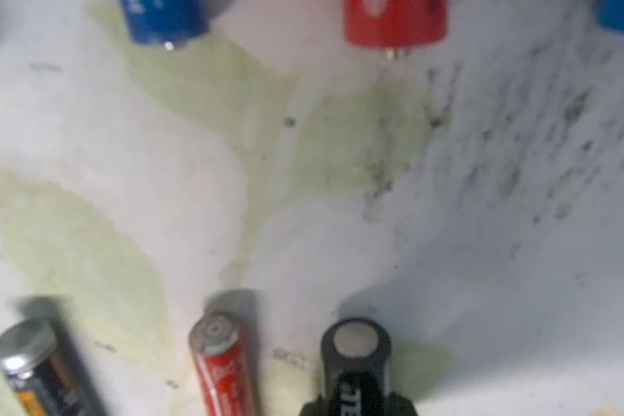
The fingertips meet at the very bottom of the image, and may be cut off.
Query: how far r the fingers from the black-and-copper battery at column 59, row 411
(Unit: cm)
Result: It measures 6.2 centimeters.
